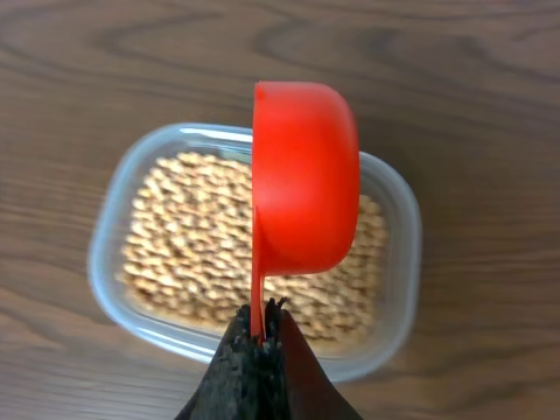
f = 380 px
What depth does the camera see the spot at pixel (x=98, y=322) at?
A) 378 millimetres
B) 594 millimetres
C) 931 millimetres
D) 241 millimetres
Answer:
D
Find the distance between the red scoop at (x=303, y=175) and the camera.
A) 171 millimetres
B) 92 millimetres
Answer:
B
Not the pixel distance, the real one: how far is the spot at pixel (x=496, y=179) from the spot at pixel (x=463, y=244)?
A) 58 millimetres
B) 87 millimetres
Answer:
A
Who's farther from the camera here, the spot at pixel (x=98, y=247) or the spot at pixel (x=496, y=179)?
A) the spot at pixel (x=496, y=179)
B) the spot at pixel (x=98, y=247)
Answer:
A
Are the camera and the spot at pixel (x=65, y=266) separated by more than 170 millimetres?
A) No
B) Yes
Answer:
B
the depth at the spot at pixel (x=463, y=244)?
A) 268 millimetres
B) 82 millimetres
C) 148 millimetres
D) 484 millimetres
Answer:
A
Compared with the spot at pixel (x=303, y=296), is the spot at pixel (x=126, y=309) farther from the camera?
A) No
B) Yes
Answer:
A
